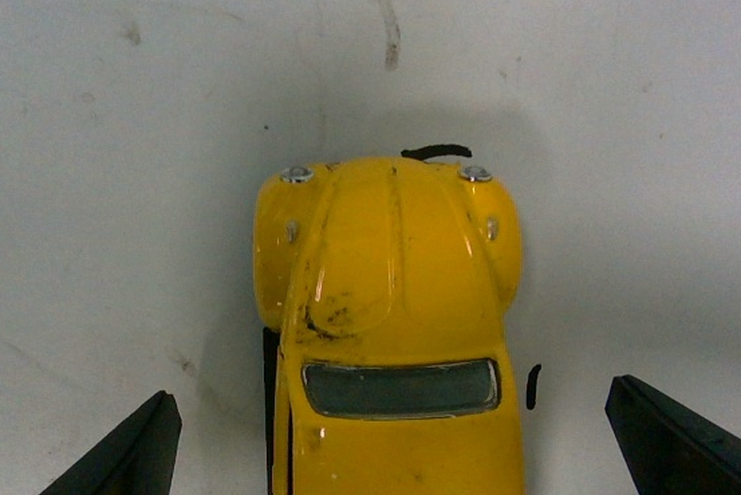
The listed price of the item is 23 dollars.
1. Where's the yellow beetle toy near (390, 352) relative to you, gripper frame, all three ways?
Right 2 millimetres, up 17 millimetres and back 9 millimetres.
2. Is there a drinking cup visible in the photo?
No, there is no drinking cup visible in the photo.
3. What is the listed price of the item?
23 dollars.
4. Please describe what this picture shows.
The picture shows a yellow toy car on a whitish surface with a few black marks, with two dark gripper fingers visible at the lower left and lower right edges.
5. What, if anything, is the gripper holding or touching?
Nothing.
